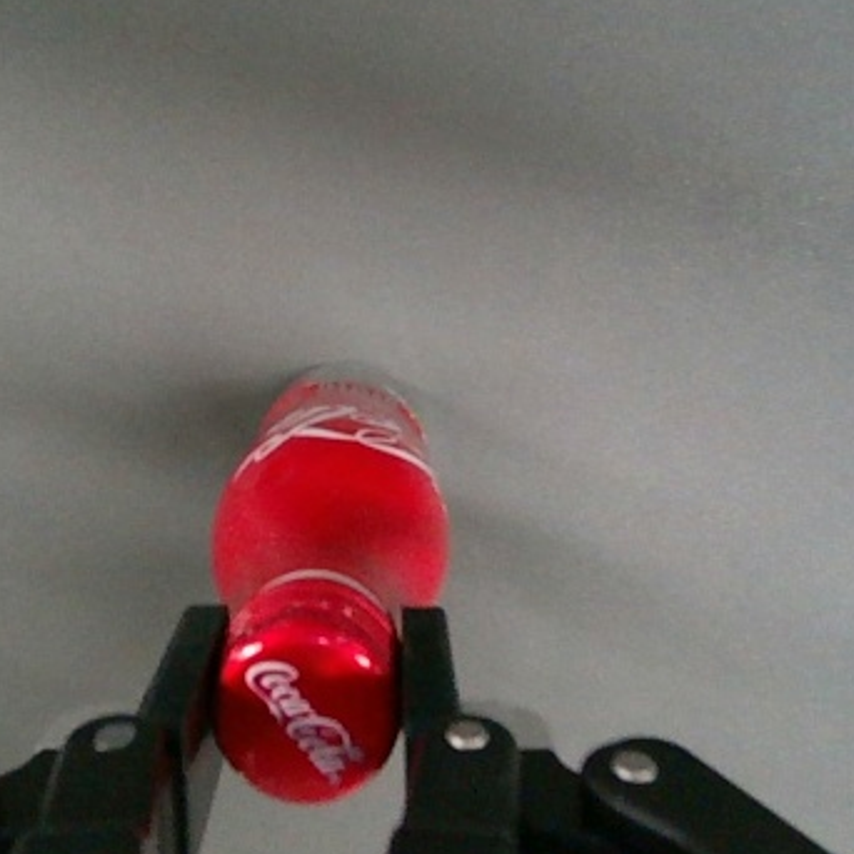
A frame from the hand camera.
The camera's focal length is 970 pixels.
Is the round red cap seen at (308, 702) wider than 4.7cm in width? (yes/no)

no

With respect to the bottle, does the round red cap seen at (308, 702) appear down or up in the frame?

down

